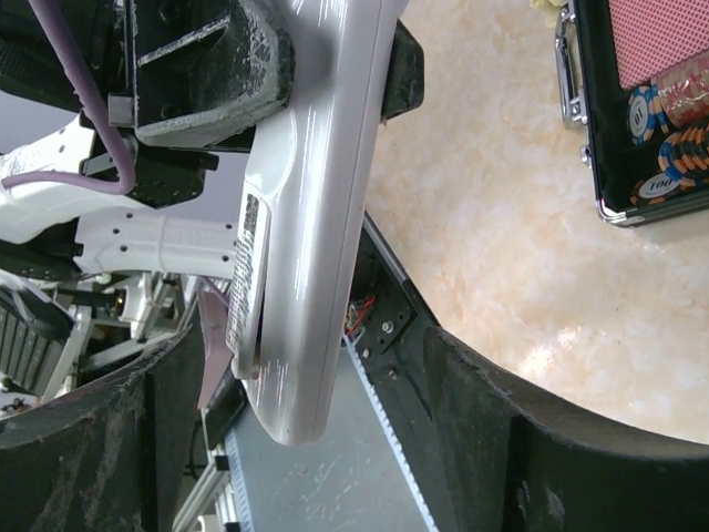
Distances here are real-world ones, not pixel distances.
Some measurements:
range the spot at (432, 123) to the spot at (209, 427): 67 centimetres
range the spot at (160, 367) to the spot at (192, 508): 90 centimetres
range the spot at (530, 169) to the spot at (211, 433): 72 centimetres
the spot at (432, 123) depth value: 58 centimetres
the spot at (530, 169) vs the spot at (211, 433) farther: The spot at (211, 433)
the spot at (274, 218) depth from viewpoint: 12 centimetres
